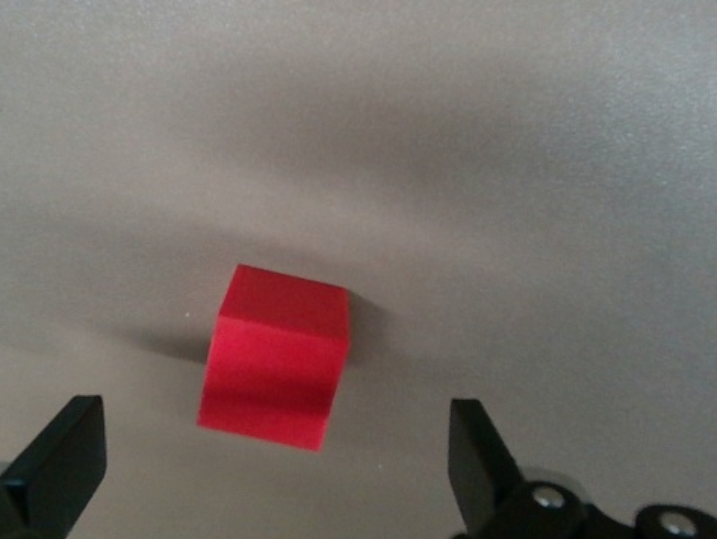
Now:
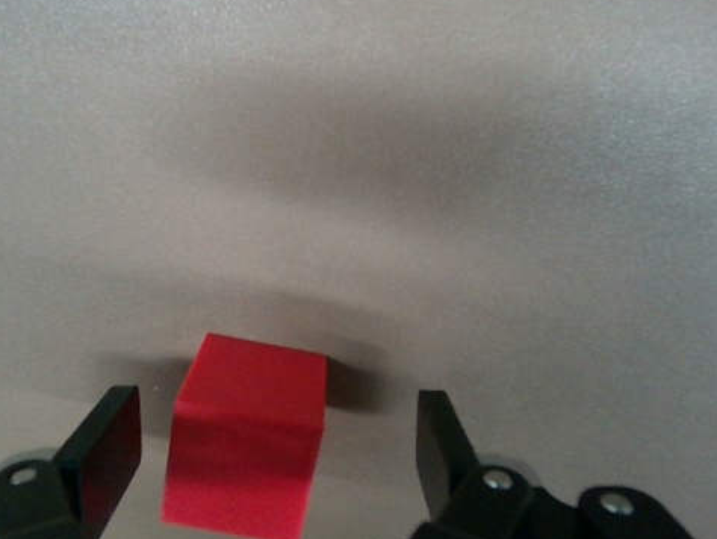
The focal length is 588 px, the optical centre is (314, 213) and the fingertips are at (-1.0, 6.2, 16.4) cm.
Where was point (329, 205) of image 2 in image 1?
[338, 180]
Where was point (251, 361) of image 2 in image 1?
[280, 289]
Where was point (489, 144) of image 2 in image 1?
[492, 132]
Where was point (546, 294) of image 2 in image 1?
[545, 267]
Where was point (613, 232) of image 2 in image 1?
[610, 216]
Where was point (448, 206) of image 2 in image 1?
[455, 187]
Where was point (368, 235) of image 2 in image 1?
[379, 207]
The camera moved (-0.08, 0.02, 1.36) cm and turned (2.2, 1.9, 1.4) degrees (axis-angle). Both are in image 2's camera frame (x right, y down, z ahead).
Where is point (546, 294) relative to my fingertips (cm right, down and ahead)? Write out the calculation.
Match in image 1: (545, 267)
Lens distortion: small
Without the rotation = (545, 267) rotated by (-2.2, -1.9, -1.4) degrees = (525, 284)
Shift in x = 525 - 546 = -21 px
Pixels from centre = 525 - 314 = 211 px
Depth = (focal length * move right - pixels from centre * move ahead) / shift = (588 * (-0.08) - 211 * 1.36) / (-21) = (-47.04 - 286.96) / (-21) = -334 / (-21) = 15.9 cm
Right of the camera = (x - centre x) * depth / focal length = (546 - 314) * 15.9 / 588 = 6.3 cm
Down from the camera = (y - centre y) * depth / focal length = (294 - 213) * 15.9 / 588 = 2.2 cm
Offset = (right, down, depth) - fingertips = (6.3, 2.2, 15.9) - (-1.0, 6.2, 16.4) = (7.3, -4.0, -0.5) cm
Is that point where the fingertips would close? no
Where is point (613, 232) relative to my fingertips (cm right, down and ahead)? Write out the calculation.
Match in image 1: (610, 216)
Lens distortion: small
Without the rotation = (610, 216) rotated by (-2.2, -1.9, -1.4) degrees = (586, 231)
Shift in x = 586 - 613 = -27 px
Pixels from centre = 586 - 314 = 272 px
Depth = (focal length * move right - pixels from centre * move ahead) / shift = (588 * (-0.08) - 272 * 1.36) / (-27) = (-47.04 - 369.92) / (-27) = -416.96 / (-27) = 15.4 cm
Right of the camera = (x - centre x) * depth / focal length = (613 - 314) * 15.4 / 588 = 7.8 cm
Down from the camera = (y - centre y) * depth / focal length = (232 - 213) * 15.4 / 588 = 0.5 cm
Offset = (right, down, depth) - fingertips = (7.8, 0.5, 15.4) - (-1.0, 6.2, 16.4) = (8.8, -5.7, -1.0) cm
Is that point where the fingertips would close? no
